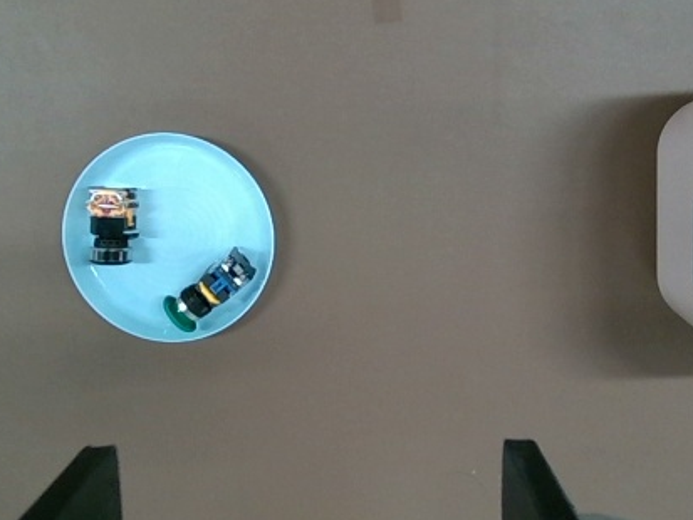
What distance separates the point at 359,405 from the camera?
0.612 meters

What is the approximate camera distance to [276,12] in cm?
54.1

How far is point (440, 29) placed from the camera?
540 millimetres

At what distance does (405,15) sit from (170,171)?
0.802 feet

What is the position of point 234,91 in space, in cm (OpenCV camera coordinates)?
(-9.7, -14.6, 55.6)

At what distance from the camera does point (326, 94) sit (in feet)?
1.818

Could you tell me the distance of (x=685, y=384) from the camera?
600mm

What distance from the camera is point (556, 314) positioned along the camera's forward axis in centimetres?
58.9

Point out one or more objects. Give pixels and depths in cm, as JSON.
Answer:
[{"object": "orange switch", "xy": [113, 223], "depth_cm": 55.7}, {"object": "blue plate", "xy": [203, 203], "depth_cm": 57.5}]

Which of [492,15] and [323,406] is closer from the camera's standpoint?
[492,15]

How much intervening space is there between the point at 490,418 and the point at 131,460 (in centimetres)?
33.9

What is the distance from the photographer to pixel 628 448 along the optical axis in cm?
61.4

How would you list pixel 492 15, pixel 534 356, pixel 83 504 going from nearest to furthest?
pixel 83 504
pixel 492 15
pixel 534 356

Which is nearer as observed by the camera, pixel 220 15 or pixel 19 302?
pixel 220 15

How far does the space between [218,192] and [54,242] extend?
0.518ft

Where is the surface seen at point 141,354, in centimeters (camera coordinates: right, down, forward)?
(-18.8, 8.6, 60.8)

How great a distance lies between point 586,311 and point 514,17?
10.54 inches

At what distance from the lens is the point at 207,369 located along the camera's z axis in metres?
0.609
